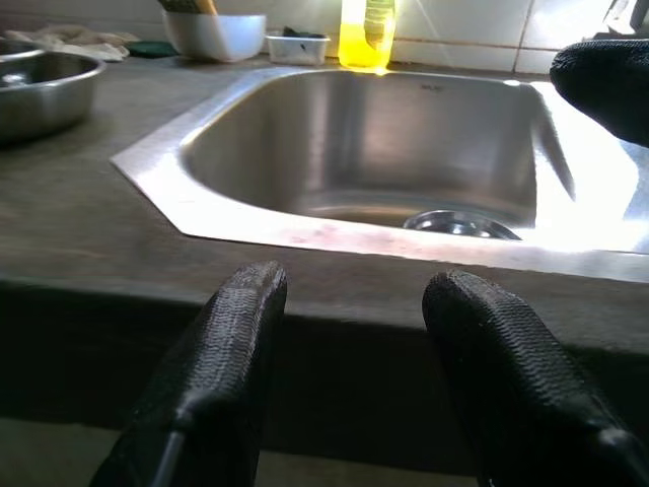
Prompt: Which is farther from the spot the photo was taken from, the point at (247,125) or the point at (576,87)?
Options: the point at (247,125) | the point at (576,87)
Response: the point at (247,125)

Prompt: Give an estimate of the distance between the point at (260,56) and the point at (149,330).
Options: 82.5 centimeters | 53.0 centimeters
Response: 53.0 centimeters

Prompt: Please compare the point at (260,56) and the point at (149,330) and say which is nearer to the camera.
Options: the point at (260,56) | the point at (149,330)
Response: the point at (149,330)

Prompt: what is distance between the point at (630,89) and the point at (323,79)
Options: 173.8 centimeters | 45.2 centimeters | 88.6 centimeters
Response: 45.2 centimeters

